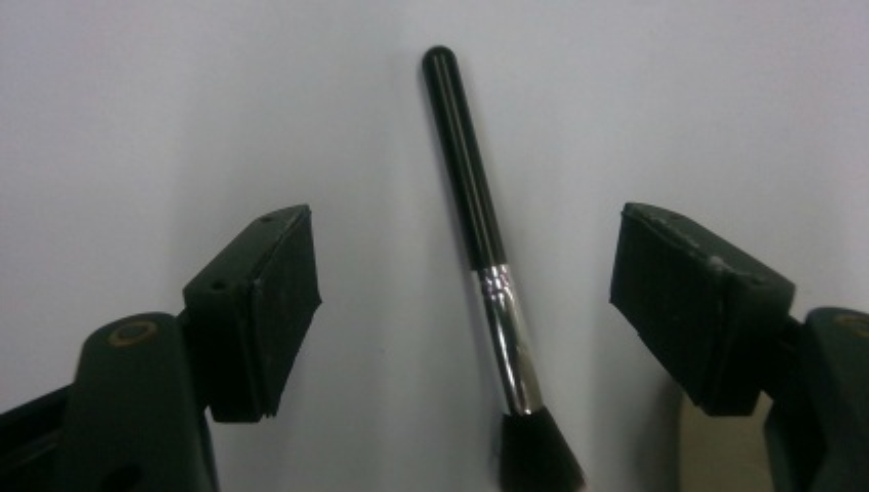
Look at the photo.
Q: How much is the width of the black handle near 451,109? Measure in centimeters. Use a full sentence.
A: The span of the black handle near 451,109 from edge to edge is 1.1cm.
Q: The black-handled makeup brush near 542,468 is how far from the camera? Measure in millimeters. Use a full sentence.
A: The range from the camera to the black-handled makeup brush near 542,468 is 132mm.
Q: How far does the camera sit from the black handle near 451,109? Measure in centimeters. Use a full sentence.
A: The camera sees the black handle near 451,109 at a depth of 14.4cm.
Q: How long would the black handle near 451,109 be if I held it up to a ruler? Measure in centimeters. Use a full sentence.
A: In real life, the black handle near 451,109 is about 7.3cm long.
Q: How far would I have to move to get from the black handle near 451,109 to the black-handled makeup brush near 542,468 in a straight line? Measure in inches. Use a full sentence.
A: The vector from the black handle near 451,109 to the black-handled makeup brush near 542,468 has a length of 4.5in.
